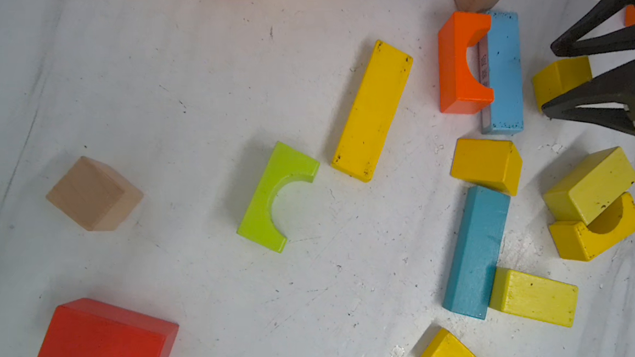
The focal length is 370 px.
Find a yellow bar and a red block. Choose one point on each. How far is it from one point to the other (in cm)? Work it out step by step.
Yellow bar: at (372, 112), depth ≈ 25.9 cm
Red block: at (106, 341), depth ≈ 20.7 cm
Gap across the image ≈ 20.3 cm
Depth gap = 25.9 − 20.7 = 5.2 cm
Distance = √(gap across the image² + depth gap²) = √(20.3² + 5.2²) = 21.0 cm
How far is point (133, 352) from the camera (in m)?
0.21
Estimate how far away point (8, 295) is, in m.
0.22
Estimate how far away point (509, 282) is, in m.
0.26
